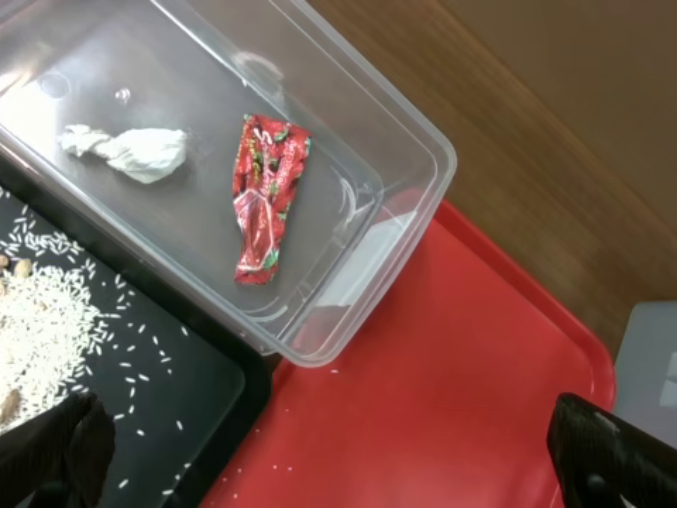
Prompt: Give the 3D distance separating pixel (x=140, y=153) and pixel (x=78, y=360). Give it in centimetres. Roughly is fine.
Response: It comes to 14 centimetres.

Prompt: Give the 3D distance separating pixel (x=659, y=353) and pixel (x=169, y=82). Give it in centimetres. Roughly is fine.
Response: It comes to 51 centimetres.

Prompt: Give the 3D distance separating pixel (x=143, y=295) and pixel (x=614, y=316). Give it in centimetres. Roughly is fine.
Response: It comes to 47 centimetres.

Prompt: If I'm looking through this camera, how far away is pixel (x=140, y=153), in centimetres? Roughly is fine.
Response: Approximately 30 centimetres.

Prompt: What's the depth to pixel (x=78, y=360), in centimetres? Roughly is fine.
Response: That's 29 centimetres.

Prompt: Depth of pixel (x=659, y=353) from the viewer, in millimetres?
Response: That's 451 millimetres.

